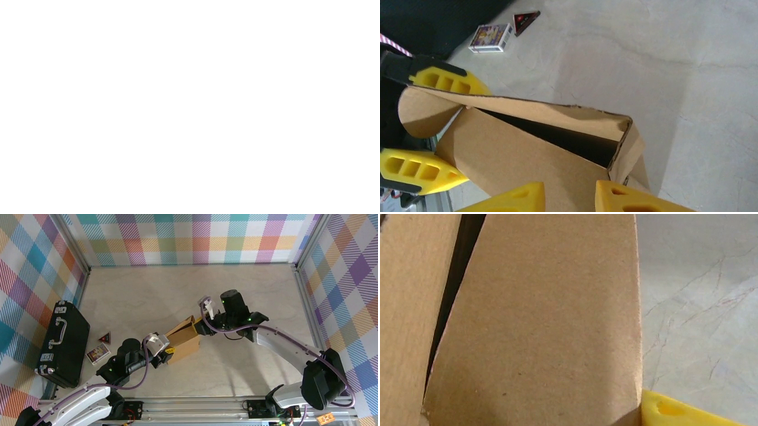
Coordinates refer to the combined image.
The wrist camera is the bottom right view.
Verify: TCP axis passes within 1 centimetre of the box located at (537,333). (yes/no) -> no
